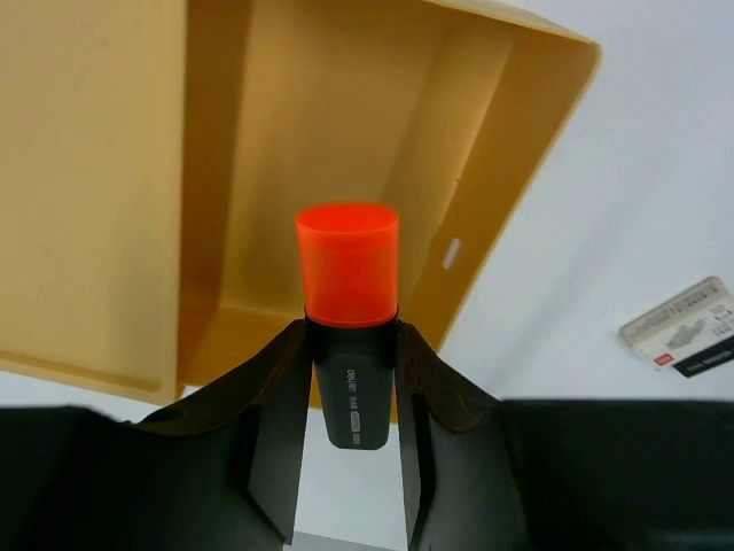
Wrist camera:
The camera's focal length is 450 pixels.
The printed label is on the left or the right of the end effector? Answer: right
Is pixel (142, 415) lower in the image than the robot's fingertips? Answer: yep
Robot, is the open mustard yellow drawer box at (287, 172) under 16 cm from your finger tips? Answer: yep
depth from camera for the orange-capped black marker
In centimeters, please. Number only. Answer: 12.3
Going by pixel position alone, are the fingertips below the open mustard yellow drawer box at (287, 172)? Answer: yep
